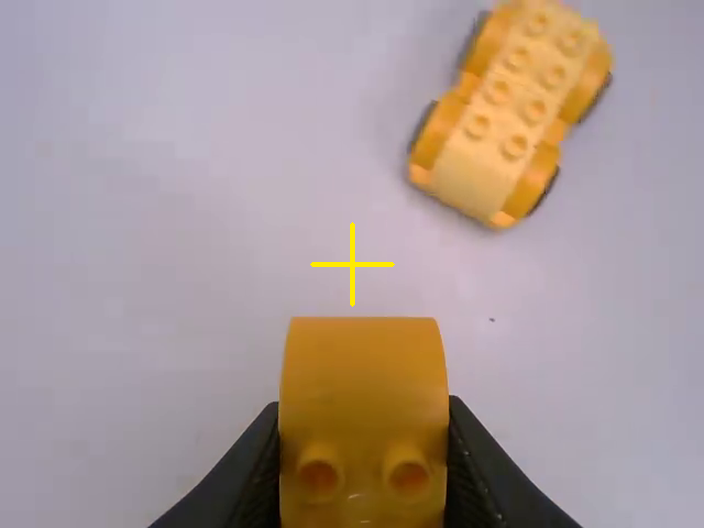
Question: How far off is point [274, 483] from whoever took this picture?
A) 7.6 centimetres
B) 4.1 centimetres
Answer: A)

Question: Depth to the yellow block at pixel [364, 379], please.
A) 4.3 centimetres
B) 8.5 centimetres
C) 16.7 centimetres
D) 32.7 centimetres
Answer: B)

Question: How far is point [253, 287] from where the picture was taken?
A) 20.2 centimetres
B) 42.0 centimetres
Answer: A)

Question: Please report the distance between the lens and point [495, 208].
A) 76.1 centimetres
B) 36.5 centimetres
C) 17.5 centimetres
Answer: C)

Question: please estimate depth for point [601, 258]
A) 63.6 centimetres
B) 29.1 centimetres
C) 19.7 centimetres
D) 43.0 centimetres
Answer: C)

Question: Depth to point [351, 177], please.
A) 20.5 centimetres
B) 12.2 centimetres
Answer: A)

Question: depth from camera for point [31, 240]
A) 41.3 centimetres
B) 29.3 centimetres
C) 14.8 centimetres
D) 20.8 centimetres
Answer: D)

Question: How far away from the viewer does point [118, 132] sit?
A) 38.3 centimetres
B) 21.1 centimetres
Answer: B)

